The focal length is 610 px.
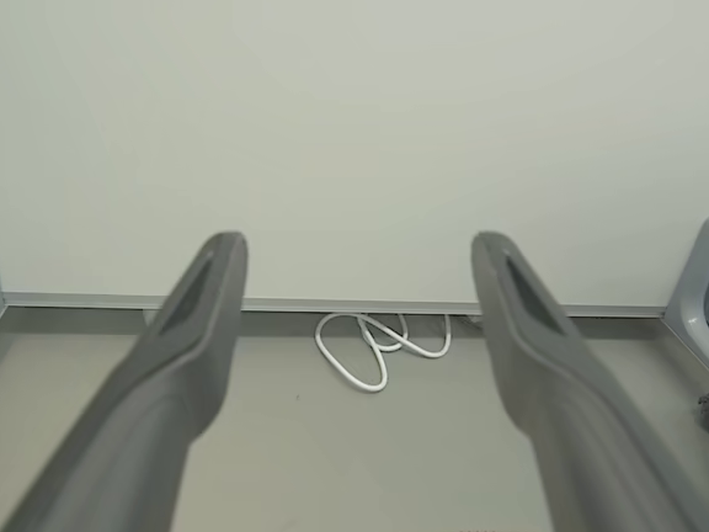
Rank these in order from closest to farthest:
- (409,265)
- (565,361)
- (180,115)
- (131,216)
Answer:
(565,361), (180,115), (131,216), (409,265)

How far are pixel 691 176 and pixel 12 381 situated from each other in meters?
0.882

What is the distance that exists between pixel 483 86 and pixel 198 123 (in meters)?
0.319

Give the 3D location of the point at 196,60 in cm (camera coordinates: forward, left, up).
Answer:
(61.4, 16.4, 21.4)

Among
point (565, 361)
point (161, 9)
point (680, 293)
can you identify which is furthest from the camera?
point (680, 293)

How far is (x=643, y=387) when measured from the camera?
2.785 ft

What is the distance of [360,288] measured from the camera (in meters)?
0.803

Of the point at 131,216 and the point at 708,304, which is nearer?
the point at 131,216

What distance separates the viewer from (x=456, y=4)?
0.603m

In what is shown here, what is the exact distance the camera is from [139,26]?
58.9 centimetres

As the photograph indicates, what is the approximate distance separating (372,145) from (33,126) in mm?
366

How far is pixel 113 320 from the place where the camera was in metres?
0.849

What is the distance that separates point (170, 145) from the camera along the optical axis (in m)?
0.664

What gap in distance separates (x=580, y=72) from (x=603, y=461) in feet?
2.242

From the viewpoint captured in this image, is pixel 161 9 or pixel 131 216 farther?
pixel 131 216

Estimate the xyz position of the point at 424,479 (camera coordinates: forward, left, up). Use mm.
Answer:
(690, -78, -236)

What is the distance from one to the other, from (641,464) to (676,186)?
0.812m

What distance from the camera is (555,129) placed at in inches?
27.49

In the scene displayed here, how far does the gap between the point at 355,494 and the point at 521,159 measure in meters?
0.426

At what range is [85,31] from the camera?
1.927 ft

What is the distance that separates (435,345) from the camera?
87.3cm

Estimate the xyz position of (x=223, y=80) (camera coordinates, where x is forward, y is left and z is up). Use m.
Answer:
(0.627, 0.138, 0.197)

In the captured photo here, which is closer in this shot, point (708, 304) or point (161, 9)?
point (161, 9)
